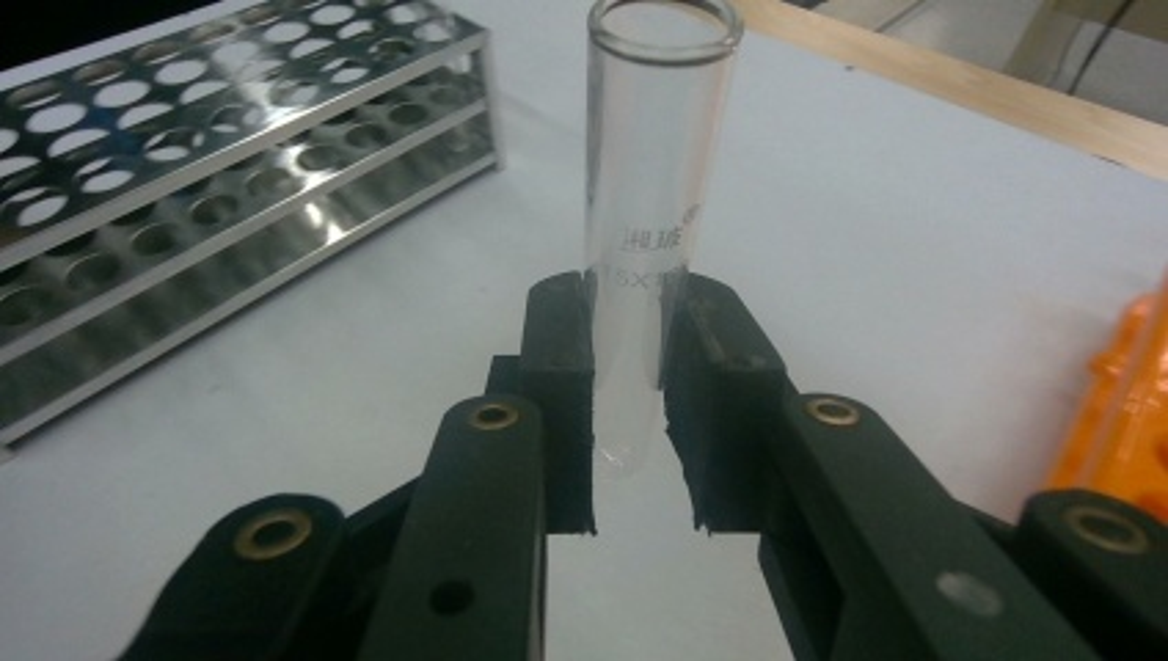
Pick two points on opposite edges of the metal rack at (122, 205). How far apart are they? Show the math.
True span ≈ 11.2 cm
Edge pixels: (136, 51), (271, 288)
Apparent span = sqrt((271 - 136)^2 + (288 - 51)^2) = 273 px
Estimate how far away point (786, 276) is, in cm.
26.6
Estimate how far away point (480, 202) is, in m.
0.298
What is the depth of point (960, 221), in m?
0.287
